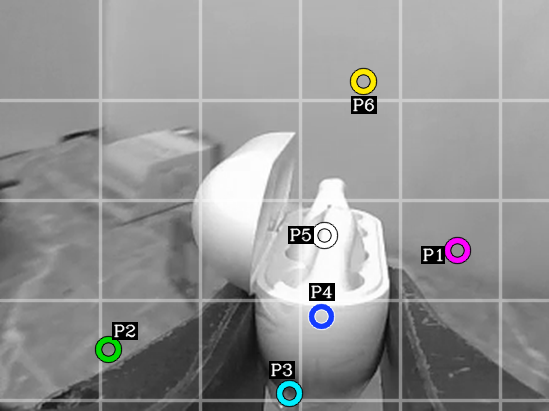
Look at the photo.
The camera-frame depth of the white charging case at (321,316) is 10.7 cm.
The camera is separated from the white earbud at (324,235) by 11.5 cm.
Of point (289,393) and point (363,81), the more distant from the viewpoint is point (363,81).
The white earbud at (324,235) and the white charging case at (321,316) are 1.5 cm apart.
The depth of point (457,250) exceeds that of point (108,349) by 22.7 cm.
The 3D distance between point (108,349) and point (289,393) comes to 47.5 cm.
